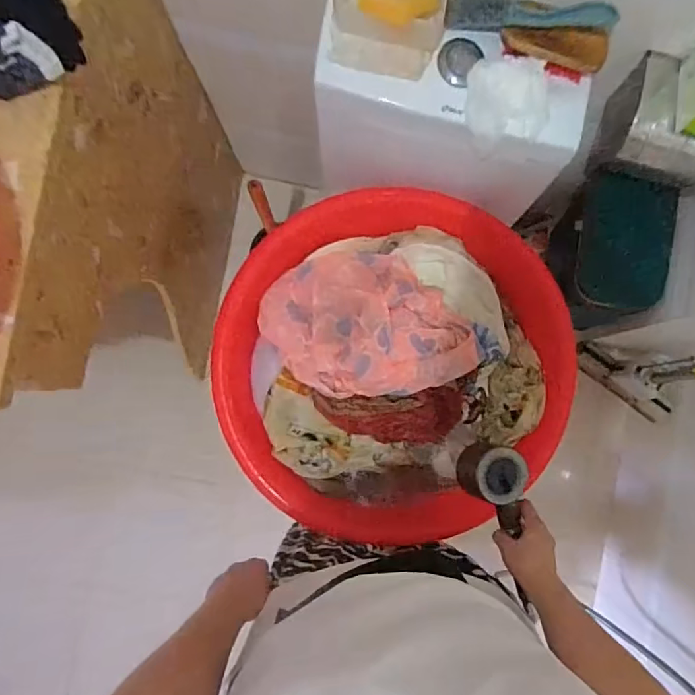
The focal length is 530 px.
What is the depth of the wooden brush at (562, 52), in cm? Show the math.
Opposite edges: (503, 49), (608, 55)
Physical span across the line of sight ≈ 12.8 cm
Span in the image = √((608 - 503)² + (55 - 49)²) = 105 px
Distance = focal length × physical span / span in the image = 530 × 12.8 / 105 = 64.6 cm
